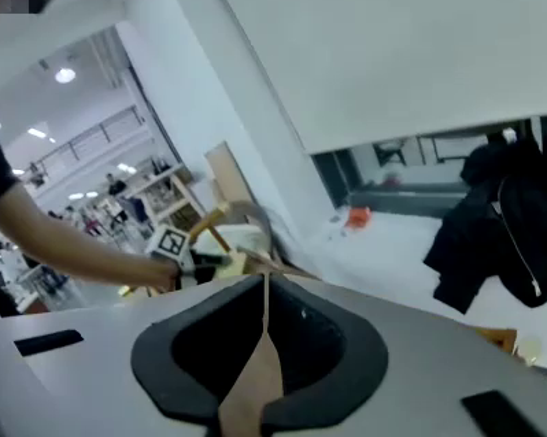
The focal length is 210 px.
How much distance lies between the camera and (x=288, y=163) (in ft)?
2.948

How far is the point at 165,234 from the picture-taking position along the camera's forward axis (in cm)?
42.8

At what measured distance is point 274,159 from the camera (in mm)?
866

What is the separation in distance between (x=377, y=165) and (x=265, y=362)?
1256mm

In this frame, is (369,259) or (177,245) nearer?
(177,245)

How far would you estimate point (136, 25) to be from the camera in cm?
106.4

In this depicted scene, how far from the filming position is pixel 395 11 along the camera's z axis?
287 mm

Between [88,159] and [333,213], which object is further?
[88,159]

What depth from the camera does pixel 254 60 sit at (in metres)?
0.722

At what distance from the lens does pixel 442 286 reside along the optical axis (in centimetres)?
48.0

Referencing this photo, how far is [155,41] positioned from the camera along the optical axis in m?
0.960

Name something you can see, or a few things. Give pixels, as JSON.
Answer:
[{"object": "black jacket", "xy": [503, 225]}]

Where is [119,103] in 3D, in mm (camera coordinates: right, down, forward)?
(-4390, -3061, 4391)

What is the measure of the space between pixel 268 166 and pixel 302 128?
8.77 inches

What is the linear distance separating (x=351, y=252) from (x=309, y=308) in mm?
787

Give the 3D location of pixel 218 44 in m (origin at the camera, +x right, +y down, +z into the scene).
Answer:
(-0.226, -0.702, 0.640)

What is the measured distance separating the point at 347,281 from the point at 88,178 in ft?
22.751

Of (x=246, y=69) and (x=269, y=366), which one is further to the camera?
(x=246, y=69)
